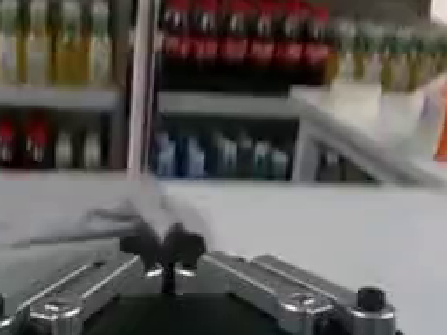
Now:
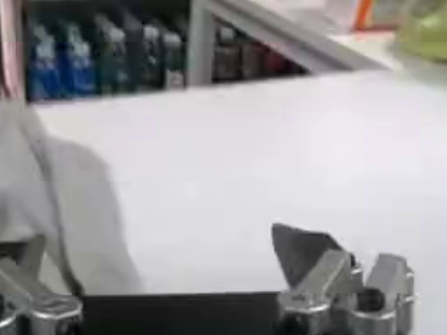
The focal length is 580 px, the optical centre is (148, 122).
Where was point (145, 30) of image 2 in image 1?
[256, 147]
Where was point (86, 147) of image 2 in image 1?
[195, 211]
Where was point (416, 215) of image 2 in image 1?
[442, 288]
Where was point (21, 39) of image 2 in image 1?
[146, 138]
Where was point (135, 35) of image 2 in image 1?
[246, 150]
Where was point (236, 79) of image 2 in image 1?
hidden
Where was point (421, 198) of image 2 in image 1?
out of view
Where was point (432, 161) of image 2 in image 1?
out of view
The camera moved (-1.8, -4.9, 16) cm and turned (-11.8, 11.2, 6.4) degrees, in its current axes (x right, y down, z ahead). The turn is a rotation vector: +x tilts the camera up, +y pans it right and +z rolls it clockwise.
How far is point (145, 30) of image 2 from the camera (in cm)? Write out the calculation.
Match in image 1: (256, 147)
Lens distortion: small
With the camera's turn undone = (256, 147) rotated by (11.8, -11.2, -6.4) degrees = (137, 21)
Disparity in y = 21 - 30 = -9 px, too small to triangulate
Depth: about 132.5 cm
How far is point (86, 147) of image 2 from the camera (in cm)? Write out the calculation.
Match in image 1: (195, 211)
Lens distortion: small
With the camera's turn undone = (195, 211) rotated by (11.8, -11.2, -6.4) degrees = (84, 91)
Disparity in y = 91 - 147 = -56 px
Pixels from centre = 91 - 122 = -31 px
Depth = (focal length * move down - pixels from centre * move ahead) / disparity = (580 * (-4.9) - (-31) * 16) / (-56) = (-2842 - (-496)) / (-56) = -2346 / (-56) = 41.9 cm
